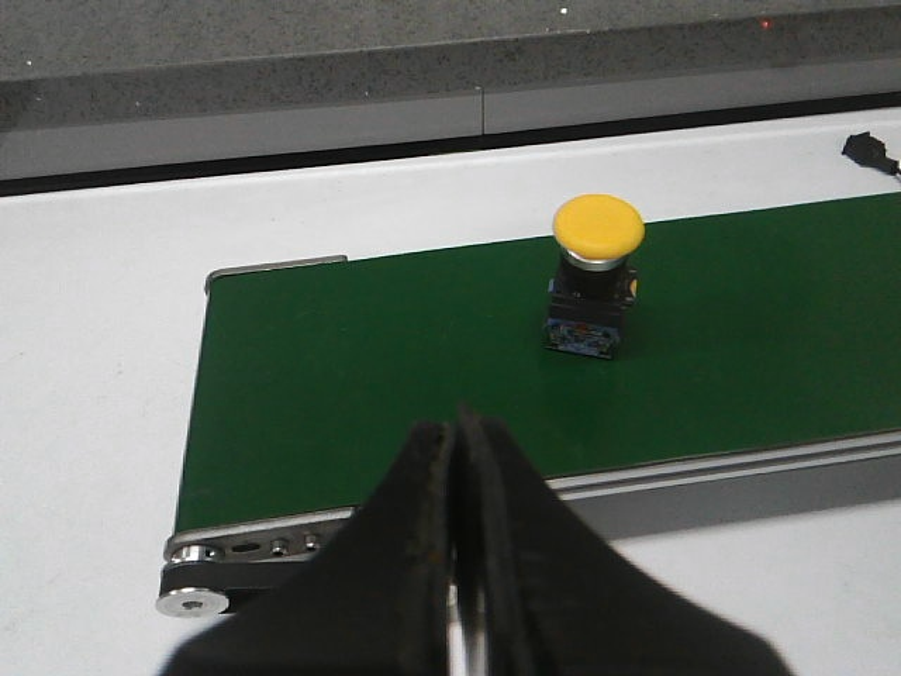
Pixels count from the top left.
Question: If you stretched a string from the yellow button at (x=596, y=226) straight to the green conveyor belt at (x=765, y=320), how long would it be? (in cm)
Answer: Looks like 12.4 centimeters.

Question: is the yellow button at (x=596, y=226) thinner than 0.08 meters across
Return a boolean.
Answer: True

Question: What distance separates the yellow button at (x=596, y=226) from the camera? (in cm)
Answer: It's roughly 28.5 centimeters from the lens.

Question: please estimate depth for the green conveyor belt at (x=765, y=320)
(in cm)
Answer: The depth is 35.0 centimeters.

